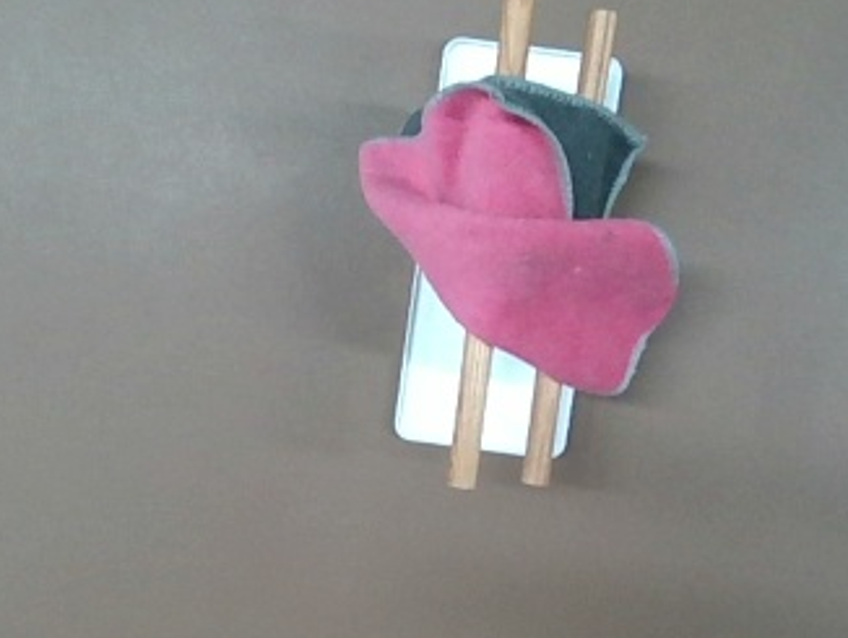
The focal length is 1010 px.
1. Which half of the photo should I crop off to keep the part of the magenta cloth @ (565, 292), right or left?
A) right
B) left
B) left
2. To get rid of the part of the magenta cloth @ (565, 292) with a single half-width crop, which side should I cut away, right or left?
A) right
B) left
A) right
